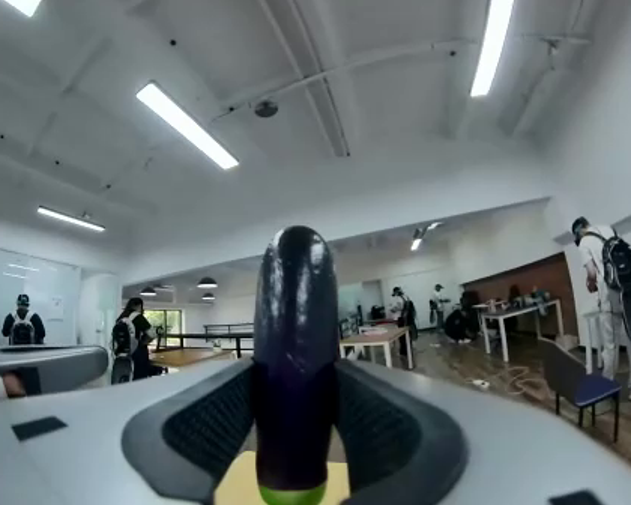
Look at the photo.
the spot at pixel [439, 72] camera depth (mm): 2101
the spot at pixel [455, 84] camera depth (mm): 2242
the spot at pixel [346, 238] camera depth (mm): 3116
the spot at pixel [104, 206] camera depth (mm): 3702
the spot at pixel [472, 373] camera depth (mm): 2854
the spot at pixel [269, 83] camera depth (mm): 2184
